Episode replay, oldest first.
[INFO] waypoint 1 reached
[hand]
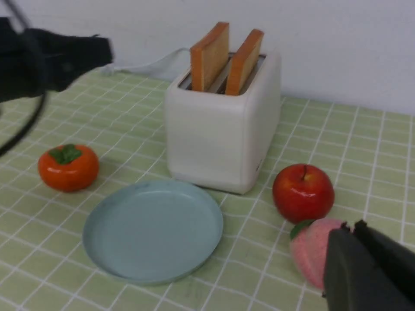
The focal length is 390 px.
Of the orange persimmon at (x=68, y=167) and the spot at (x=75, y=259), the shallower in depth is the spot at (x=75, y=259).
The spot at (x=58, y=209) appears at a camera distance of 59.2 cm.
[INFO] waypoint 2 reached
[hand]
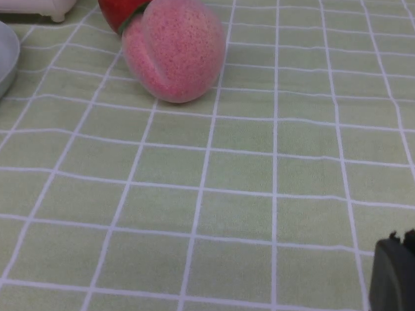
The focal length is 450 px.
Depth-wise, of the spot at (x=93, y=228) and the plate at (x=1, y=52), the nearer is the spot at (x=93, y=228).
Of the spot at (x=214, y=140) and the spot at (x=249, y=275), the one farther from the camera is the spot at (x=214, y=140).
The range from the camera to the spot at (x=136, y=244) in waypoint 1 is 52.2 cm.
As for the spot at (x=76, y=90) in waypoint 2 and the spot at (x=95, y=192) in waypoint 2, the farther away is the spot at (x=76, y=90) in waypoint 2.
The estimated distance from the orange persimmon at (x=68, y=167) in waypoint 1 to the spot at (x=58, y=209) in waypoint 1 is 6.7 cm.
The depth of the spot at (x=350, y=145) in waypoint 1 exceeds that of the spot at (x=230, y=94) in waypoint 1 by 17.9 cm.
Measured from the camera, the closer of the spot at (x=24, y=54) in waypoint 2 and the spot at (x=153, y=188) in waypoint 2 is the spot at (x=153, y=188) in waypoint 2.
